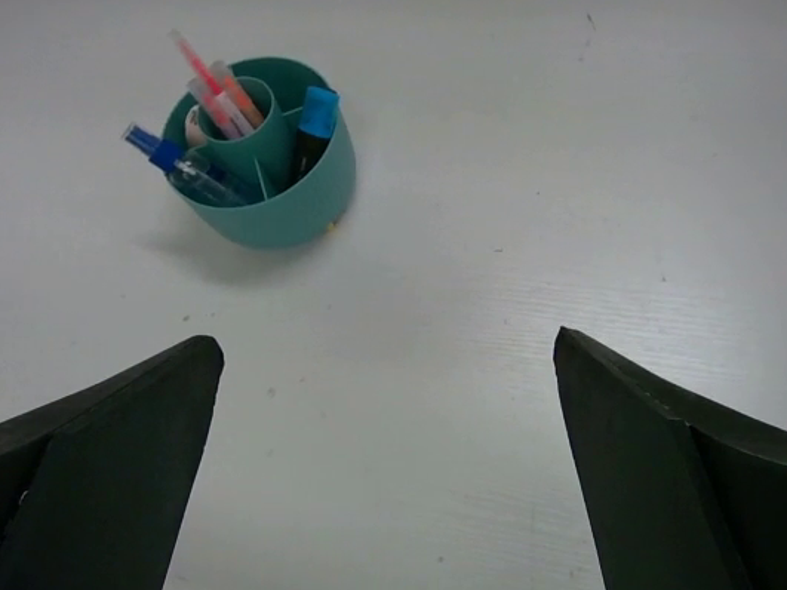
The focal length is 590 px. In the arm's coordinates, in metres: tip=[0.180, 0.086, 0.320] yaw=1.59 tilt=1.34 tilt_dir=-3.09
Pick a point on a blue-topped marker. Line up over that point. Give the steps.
Blue-topped marker: pixel (317, 116)
Spot straight below the gripper: (466, 482)
Offset right in the picture ≈ -0.089 m
Offset up in the picture ≈ 0.249 m
Picture right, in the arm's axes = (cos(yaw), sin(yaw)) = (cos(1.59), sin(1.59)) = (-0.019, 1.000)
Picture up, in the arm's axes = (-sin(yaw), cos(yaw)) = (-1.000, -0.019)
Move = offset right × picture right + offset up × picture up = -0.089 × (-0.019, 1.000) + 0.249 × (-1.000, -0.019) = (-0.247, -0.094) m
New position = tip + move = (0.180, 0.086) + (-0.247, -0.094) = (-0.067, -0.008) m
Distance to move = √((-0.247)² + (-0.094)²) = 0.264 m
Already lined up (within 0.02 m)? 0.264 ≥ 0.02, so no
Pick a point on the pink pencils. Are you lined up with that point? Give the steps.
Pink pencils: pixel (205, 73)
Spot straight below the gripper: (466, 482)
Offset right in the picture ≈ -0.176 m
Offset up in the picture ≈ 0.286 m
Picture right, in the arm's axes = (cos(yaw), sin(yaw)) = (cos(1.59), sin(1.59)) = (-0.019, 1.000)
Picture up, in the arm's axes = (-sin(yaw), cos(yaw)) = (-1.000, -0.019)
Move = offset right × picture right + offset up × picture up = -0.176 × (-0.019, 1.000) + 0.286 × (-1.000, -0.019) = (-0.283, -0.181) m
New position = tip + move = (0.180, 0.086) + (-0.283, -0.181) = (-0.103, -0.095) m
Distance to move = √((-0.283)² + (-0.181)²) = 0.336 m
Lined up (within 0.02 m)? 0.336 ≥ 0.02, so no
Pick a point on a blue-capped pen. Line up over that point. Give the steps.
Blue-capped pen: pixel (166, 159)
Spot straight below the gripper: (466, 482)
Offset right in the picture ≈ -0.207 m
Offset up in the picture ≈ 0.225 m
Picture right, in the arm's axes = (cos(yaw), sin(yaw)) = (cos(1.59), sin(1.59)) = (-0.019, 1.000)
Picture up, in the arm's axes = (-sin(yaw), cos(yaw)) = (-1.000, -0.019)
Move = offset right × picture right + offset up × picture up = -0.207 × (-0.019, 1.000) + 0.225 × (-1.000, -0.019) = (-0.221, -0.211) m
New position = tip + move = (0.180, 0.086) + (-0.221, -0.211) = (-0.041, -0.125) m
Distance to move = √((-0.221)² + (-0.211)²) = 0.306 m
Already lined up (within 0.02 m)? 0.306 ≥ 0.02, so no
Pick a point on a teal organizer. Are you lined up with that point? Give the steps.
Teal organizer: pixel (279, 217)
Spot straight below the gripper: (466, 482)
Offset right in the picture ≈ -0.129 m
Offset up in the picture ≈ 0.191 m
Picture right, in the arm's axes = (cos(yaw), sin(yaw)) = (cos(1.59), sin(1.59)) = (-0.019, 1.000)
Picture up, in the arm's axes = (-sin(yaw), cos(yaw)) = (-1.000, -0.019)
Move = offset right × picture right + offset up × picture up = -0.129 × (-0.019, 1.000) + 0.191 × (-1.000, -0.019) = (-0.189, -0.133) m
New position = tip + move = (0.180, 0.086) + (-0.189, -0.133) = (-0.009, -0.047) m
Distance to move = √((-0.189)² + (-0.133)²) = 0.231 m
Lined up (within 0.02 m)? 0.231 ≥ 0.02, so no
